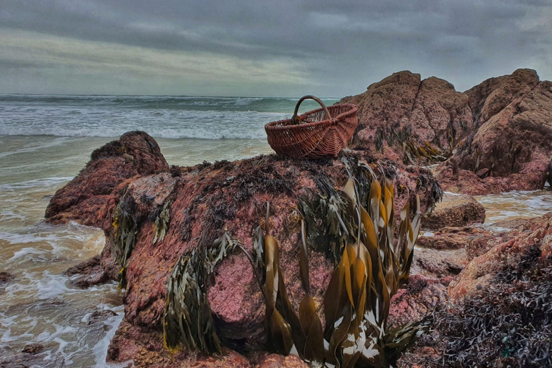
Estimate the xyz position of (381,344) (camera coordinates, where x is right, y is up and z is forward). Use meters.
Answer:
(0.63, -0.95, 2.07)

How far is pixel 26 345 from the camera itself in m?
2.37

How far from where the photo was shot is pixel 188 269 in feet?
6.73

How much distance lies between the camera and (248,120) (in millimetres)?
17750

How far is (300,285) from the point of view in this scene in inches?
86.7

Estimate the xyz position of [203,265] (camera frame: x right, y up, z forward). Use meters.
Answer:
(-0.43, -0.48, 2.06)

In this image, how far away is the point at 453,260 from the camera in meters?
2.87

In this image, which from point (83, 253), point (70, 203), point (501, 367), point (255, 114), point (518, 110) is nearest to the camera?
point (501, 367)

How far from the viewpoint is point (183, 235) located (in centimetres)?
235

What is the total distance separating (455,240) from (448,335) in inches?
78.4

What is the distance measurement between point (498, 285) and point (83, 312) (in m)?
2.82

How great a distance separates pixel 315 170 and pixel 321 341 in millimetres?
1146

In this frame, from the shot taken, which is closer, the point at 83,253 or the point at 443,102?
the point at 83,253

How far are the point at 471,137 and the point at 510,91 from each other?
1.76 m

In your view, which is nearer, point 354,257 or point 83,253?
point 354,257

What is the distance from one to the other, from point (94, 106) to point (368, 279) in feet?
73.1

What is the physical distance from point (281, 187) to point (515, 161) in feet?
19.0

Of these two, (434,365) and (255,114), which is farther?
(255,114)

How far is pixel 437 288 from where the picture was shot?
2.39 m

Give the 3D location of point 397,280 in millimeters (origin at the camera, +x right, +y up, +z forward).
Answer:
(862, -688, 2479)

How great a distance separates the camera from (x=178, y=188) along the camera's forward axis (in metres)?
2.79

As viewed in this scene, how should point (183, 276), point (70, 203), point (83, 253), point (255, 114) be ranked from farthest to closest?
point (255, 114) > point (70, 203) > point (83, 253) > point (183, 276)

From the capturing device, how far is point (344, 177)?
2.62 metres
